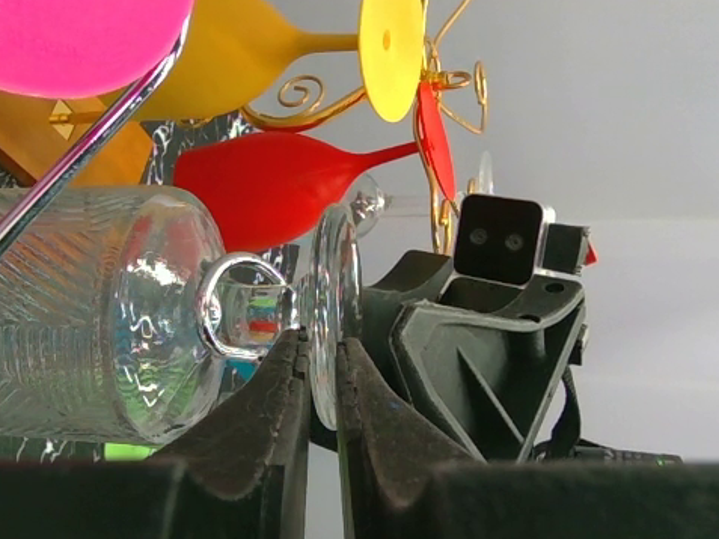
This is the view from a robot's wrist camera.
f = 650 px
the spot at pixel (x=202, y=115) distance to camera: 355 millimetres
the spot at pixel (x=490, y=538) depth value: 32 millimetres
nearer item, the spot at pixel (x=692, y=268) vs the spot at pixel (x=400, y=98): the spot at pixel (x=400, y=98)
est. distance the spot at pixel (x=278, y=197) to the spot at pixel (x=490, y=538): 377 millimetres
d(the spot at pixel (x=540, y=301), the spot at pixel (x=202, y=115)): 210 millimetres
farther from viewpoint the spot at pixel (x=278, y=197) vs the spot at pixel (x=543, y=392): the spot at pixel (x=278, y=197)
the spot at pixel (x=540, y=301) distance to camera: 250 millimetres
